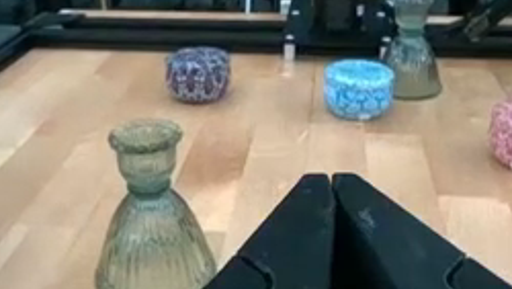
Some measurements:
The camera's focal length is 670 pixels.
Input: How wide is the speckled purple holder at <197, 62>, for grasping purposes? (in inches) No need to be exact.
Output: 2 inches
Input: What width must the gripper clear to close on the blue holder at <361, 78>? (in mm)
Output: 60 millimetres
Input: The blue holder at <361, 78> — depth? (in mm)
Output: 592 millimetres
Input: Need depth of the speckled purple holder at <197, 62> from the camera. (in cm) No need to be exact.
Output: 63 centimetres
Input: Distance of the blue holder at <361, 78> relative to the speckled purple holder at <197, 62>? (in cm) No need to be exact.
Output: 16 centimetres
